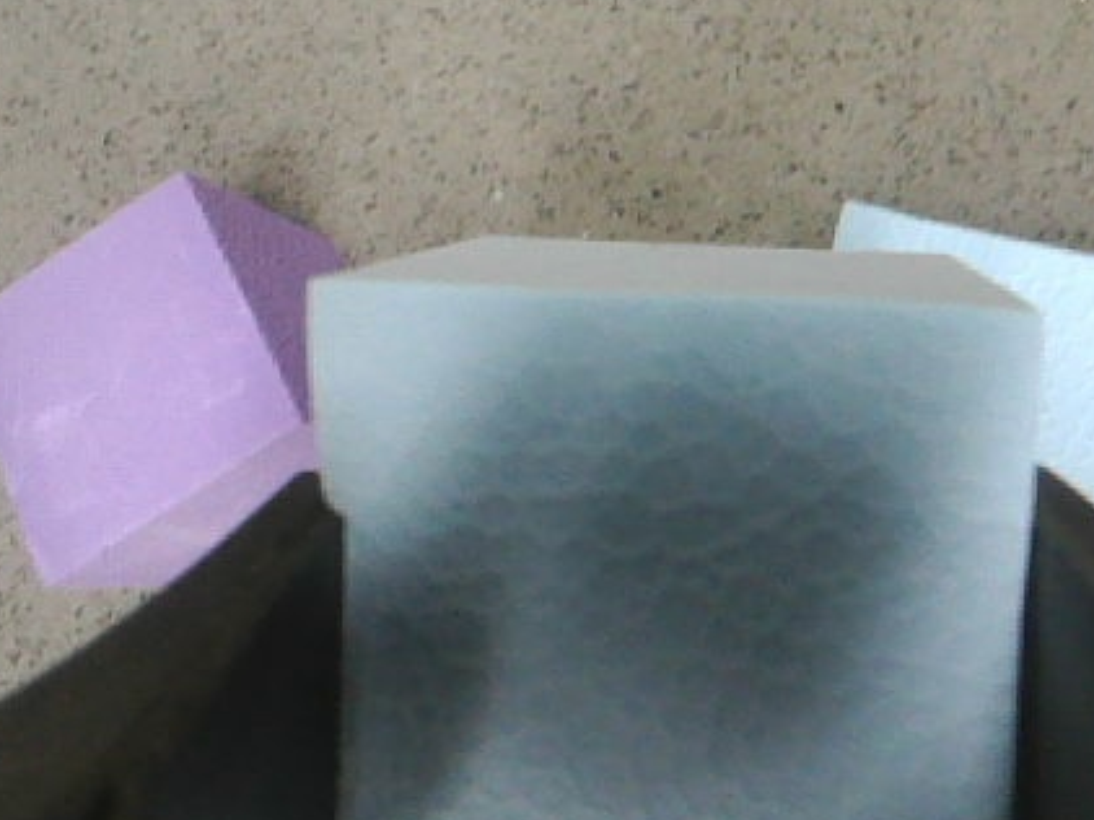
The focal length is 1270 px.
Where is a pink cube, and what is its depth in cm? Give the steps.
Pixel: (138, 380)
Endpoints: (9, 487), (341, 260)
Size in the image = √((341 − 9)² + (487 − 260)²) = 402 px
True size ≈ 8.4 cm
Depth = focal length × true size ÷ size in the image = 1270 × 8.4 ÷ 402 = 26.5 cm
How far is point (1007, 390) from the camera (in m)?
0.098
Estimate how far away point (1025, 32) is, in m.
0.282
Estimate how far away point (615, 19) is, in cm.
30.7
